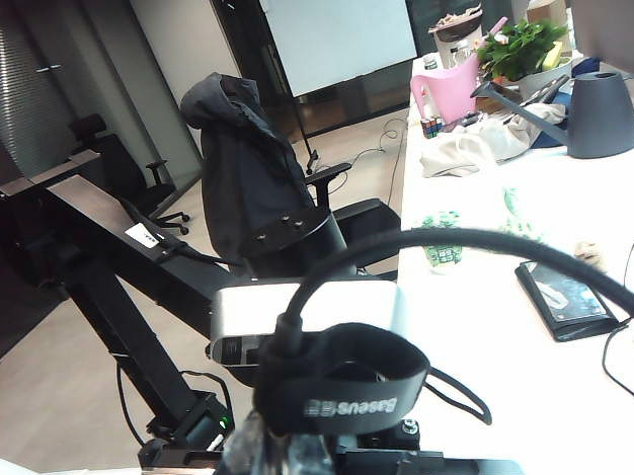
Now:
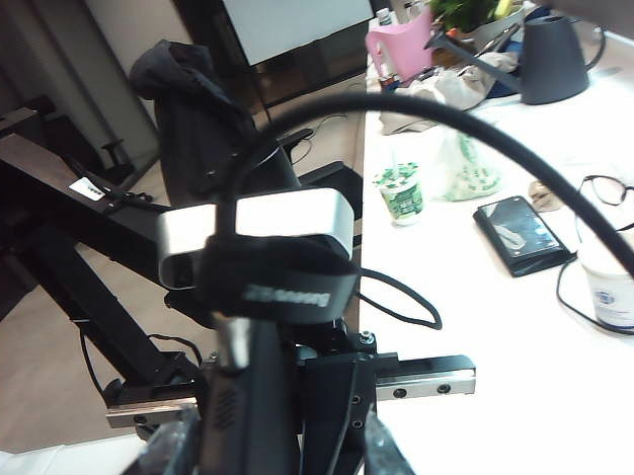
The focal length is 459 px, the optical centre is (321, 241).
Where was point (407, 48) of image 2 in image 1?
[451, 92]
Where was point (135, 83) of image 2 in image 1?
[185, 113]
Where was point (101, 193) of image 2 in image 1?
[155, 241]
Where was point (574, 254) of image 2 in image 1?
[623, 323]
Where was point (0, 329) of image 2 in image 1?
[32, 335]
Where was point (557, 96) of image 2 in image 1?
[605, 152]
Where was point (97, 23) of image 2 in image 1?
[152, 49]
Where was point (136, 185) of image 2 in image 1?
[175, 204]
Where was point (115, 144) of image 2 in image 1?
[159, 164]
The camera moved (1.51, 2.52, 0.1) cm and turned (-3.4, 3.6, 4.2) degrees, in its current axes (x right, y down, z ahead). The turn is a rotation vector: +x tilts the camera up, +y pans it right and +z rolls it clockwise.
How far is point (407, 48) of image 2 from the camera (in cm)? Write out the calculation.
Match in image 1: (451, 92)
Lens distortion: small
Corrected for the turn = (451, 92) rotated by (3.4, -3.6, -4.2) degrees = (411, 56)
Disparity in y = 56 - 48 = 8 px, too small to triangulate
Depth by eye ≈ 150.7 cm
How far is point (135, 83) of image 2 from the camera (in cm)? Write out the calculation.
Match in image 1: (185, 113)
Lens distortion: small
Corrected for the turn = (185, 113) rotated by (3.4, -3.6, -4.2) degrees = (140, 92)
Disparity in y = 92 - 83 = 9 px, too small to triangulate
Depth by eye ≈ 153.9 cm
